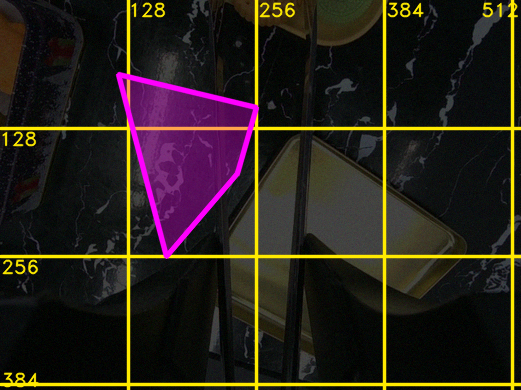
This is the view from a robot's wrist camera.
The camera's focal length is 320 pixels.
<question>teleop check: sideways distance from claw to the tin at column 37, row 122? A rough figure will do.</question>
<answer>158 mm to the left</answer>
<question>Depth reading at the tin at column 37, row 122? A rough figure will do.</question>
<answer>about 223 mm</answer>
